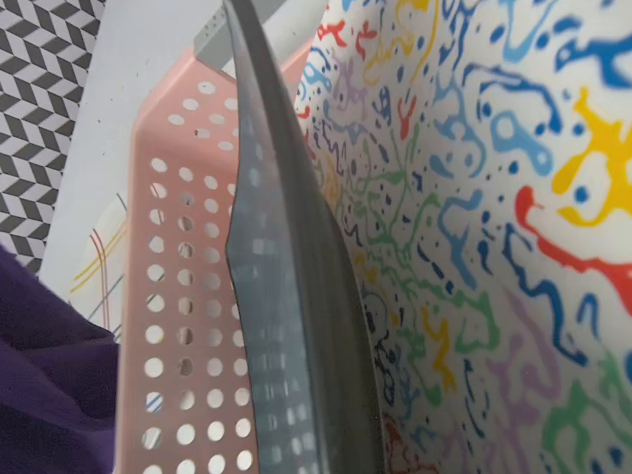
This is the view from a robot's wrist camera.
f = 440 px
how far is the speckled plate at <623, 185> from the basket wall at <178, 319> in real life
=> Roughly 19.6 centimeters.
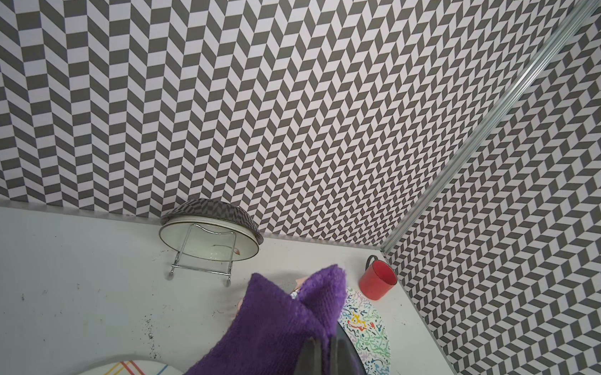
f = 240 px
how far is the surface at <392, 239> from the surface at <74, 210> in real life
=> Roughly 97.1 centimeters.
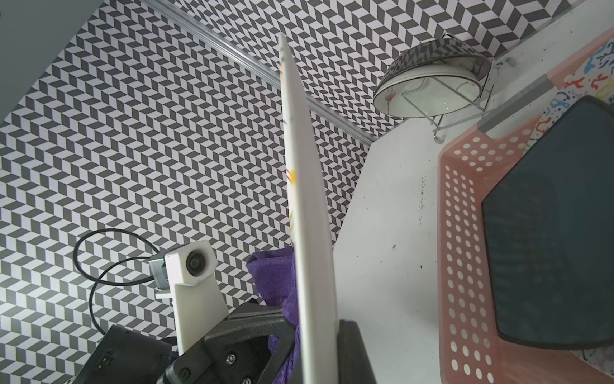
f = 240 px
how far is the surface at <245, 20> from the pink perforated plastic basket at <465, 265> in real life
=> Roughly 73.4 centimeters.
